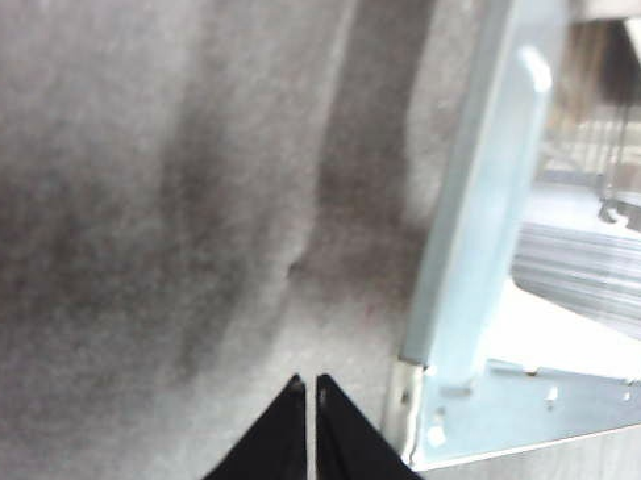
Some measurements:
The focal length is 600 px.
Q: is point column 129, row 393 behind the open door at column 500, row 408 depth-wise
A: No
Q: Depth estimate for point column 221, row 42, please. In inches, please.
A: 4.5 inches
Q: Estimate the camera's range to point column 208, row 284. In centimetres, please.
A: 12.2 centimetres
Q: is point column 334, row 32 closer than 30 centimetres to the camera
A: Yes
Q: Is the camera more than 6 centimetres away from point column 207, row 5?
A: Yes
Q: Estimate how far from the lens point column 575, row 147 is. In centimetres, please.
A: 27.7 centimetres
